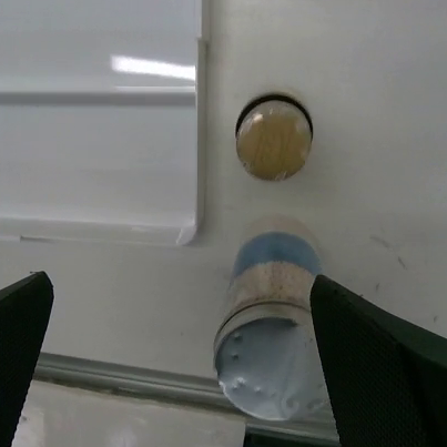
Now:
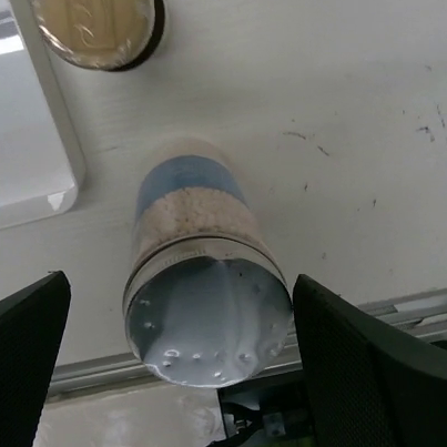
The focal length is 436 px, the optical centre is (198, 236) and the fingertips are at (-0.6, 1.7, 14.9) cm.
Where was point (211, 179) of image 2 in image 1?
[303, 260]
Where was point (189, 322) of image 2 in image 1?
[261, 361]
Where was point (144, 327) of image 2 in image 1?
[230, 355]
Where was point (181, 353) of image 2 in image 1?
[247, 383]
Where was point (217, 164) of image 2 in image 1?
[310, 248]
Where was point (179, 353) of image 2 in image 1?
[246, 382]
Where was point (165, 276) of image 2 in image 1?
[257, 324]
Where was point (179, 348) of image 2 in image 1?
[247, 379]
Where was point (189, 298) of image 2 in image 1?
[268, 344]
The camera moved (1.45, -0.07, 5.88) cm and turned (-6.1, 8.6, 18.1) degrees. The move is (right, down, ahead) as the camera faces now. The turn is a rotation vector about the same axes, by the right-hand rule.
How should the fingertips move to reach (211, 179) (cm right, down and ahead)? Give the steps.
Match in image 1: (303, 260)
Lens distortion: small
Without the rotation = (303, 260) rotated by (6.1, -8.6, -18.1) degrees = (232, 191)
Shift in x = 232 − 211 = 21 px
Pixels from centre = 232 − 198 = 34 px
Depth = (focal length × move right − pixels from centre × move ahead) ÷ shift = (436 × 1.45 − 34 × 5.88) ÷ 21 = (632.2 − 199.92) ÷ 21 = 432.28 ÷ 21 = 20.6 cm
Right of the camera = (x − centre x) × depth ÷ focal length = (211 − 198) × 20.6 ÷ 436 = 0.6 cm
Down from the camera = (y − centre y) × depth ÷ focal length = (179 − 236) × 20.6 ÷ 436 = -2.7 cm
Offset = (right, down, depth) − fingertips = (0.6, -2.7, 20.6) − (-0.6, 1.7, 14.9) = (1.2, -4.4, 5.7) cm
Would closing now pinch that exact spot? no
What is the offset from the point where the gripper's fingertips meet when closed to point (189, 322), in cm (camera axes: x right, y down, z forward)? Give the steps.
Match in image 1: (261, 361)
Lens distortion: small
Without the rotation = (261, 361) rotated by (6.1, -8.6, -18.1) degrees = (223, 297)
Shift in x = 223 − 189 = 34 px
Pixels from centre = 223 − 198 = 25 px
Depth = (focal length × move right − pixels from centre × move ahead) ÷ shift = (436 × 1.45 − 25 × 5.88) ÷ 34 = (632.2 − 147) ÷ 34 = 485.2 ÷ 34 = 14.3 cm
Right of the camera = (x − centre x) × depth ÷ focal length = (189 − 198) × 14.3 ÷ 436 = -0.3 cm
Down from the camera = (y − centre y) × depth ÷ focal length = (322 − 236) × 14.3 ÷ 436 = 2.8 cm
Offset = (right, down, depth) − fingertips = (-0.3, 2.8, 14.3) − (-0.6, 1.7, 14.9) = (0.3, 1.1, -0.6) cm
Would closing now pinch that exact spot? yes
